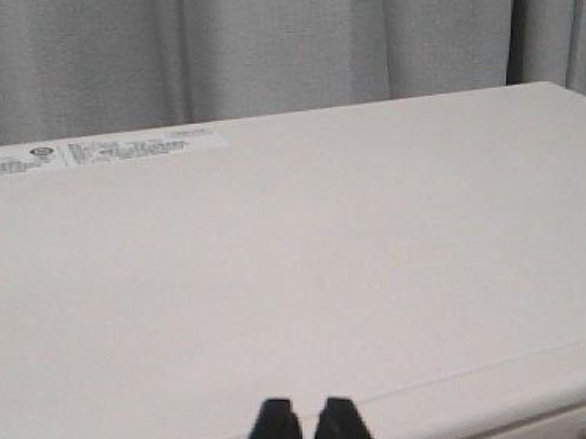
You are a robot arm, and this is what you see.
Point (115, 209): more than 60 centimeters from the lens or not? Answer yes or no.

No

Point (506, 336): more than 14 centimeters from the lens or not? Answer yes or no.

Yes

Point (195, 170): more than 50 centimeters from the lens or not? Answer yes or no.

No

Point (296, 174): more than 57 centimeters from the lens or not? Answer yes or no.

No

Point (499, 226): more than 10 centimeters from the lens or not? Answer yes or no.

Yes

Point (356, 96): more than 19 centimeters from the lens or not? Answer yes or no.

Yes

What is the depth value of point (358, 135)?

32.1 centimeters

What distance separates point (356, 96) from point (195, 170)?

20.4 centimeters

